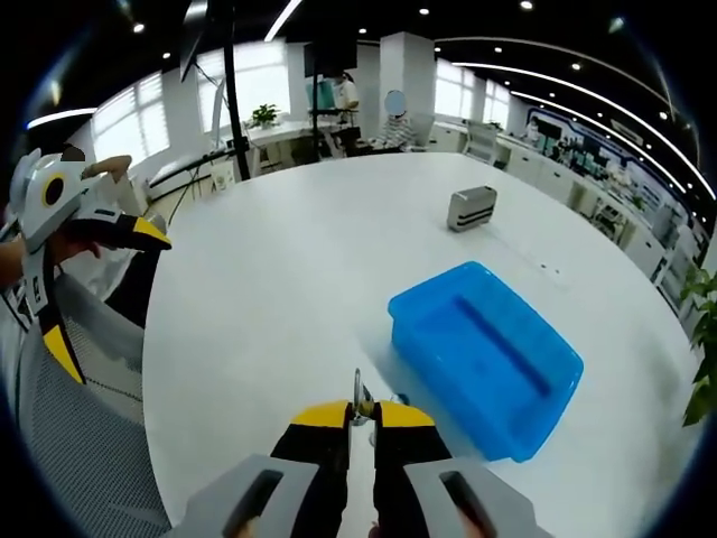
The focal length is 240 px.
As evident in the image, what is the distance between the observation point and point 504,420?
0.507 feet

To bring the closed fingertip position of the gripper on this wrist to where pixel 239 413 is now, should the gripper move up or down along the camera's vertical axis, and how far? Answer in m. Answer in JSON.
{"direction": "down", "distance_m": 0.046}

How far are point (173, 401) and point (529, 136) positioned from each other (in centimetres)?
608.9

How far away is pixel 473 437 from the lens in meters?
0.14

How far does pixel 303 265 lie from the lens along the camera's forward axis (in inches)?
11.87

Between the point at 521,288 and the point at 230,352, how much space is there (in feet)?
1.20

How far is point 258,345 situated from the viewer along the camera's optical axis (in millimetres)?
214

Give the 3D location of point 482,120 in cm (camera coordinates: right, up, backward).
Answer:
(323.2, 445.1, -454.3)

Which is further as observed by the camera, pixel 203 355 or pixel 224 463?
pixel 203 355

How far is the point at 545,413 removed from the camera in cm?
13.6

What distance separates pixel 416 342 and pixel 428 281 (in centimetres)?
6.3

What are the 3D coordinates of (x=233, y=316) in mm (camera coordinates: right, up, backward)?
(-143, -33, -238)

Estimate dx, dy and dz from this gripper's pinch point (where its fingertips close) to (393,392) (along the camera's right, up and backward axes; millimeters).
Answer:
(23, -27, -58)

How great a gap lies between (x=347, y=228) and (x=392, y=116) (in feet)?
6.47

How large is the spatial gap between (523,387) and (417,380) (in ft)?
0.36

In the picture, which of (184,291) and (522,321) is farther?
(184,291)

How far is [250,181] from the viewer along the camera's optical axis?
0.57 m

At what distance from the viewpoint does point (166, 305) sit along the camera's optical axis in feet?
0.80

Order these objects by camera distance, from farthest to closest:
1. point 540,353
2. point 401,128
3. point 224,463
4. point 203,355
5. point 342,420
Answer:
point 401,128 > point 203,355 > point 540,353 > point 224,463 > point 342,420

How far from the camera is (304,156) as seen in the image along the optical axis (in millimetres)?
2213

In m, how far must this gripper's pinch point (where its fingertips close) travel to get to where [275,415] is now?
0.10

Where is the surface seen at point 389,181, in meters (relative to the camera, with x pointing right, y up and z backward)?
(0.069, 0.260, -0.538)

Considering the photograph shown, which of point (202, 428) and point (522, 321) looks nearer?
point (202, 428)

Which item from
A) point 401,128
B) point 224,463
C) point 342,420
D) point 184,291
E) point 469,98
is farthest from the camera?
point 469,98

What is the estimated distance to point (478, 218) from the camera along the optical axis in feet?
1.22

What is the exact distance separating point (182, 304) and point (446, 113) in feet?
19.82

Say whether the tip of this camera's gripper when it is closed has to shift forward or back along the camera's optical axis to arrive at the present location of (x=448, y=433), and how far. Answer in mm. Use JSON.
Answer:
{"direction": "forward", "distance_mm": 30}
